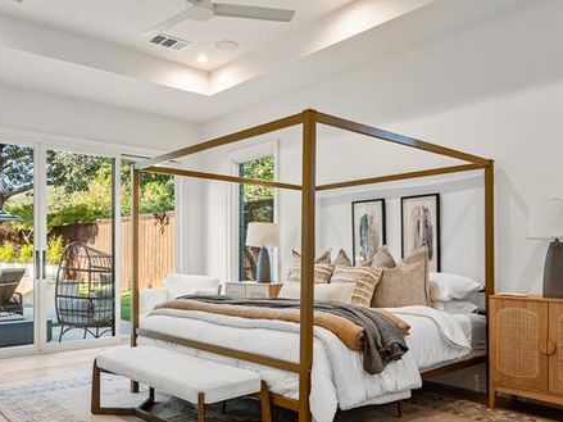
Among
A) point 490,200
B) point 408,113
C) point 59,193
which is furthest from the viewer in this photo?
point 59,193

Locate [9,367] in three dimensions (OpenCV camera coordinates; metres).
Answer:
(-2.53, 1.46, 4.88)

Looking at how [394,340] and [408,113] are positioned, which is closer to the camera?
[394,340]

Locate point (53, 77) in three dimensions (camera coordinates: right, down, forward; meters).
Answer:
(-2.27, -1.30, 5.47)

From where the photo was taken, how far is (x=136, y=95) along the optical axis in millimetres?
6085

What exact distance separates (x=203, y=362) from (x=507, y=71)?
3.14m

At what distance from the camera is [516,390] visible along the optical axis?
357 cm

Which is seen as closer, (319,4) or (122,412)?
(122,412)

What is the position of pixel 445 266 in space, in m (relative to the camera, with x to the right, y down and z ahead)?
(1.36, 0.47, 4.59)

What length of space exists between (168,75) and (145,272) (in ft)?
8.20

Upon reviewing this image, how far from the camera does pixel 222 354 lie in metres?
3.24

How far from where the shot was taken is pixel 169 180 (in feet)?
23.4

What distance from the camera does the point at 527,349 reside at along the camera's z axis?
355 cm

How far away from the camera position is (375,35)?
4719mm

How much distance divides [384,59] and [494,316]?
8.57ft

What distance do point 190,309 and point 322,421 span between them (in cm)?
153

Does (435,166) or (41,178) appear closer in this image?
(435,166)

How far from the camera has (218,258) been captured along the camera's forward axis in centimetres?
696

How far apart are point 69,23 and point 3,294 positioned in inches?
108

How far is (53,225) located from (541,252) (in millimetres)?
4728

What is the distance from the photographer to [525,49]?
424cm

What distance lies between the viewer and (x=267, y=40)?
549cm

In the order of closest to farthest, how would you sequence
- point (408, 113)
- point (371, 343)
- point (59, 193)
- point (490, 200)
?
point (371, 343) < point (490, 200) < point (408, 113) < point (59, 193)
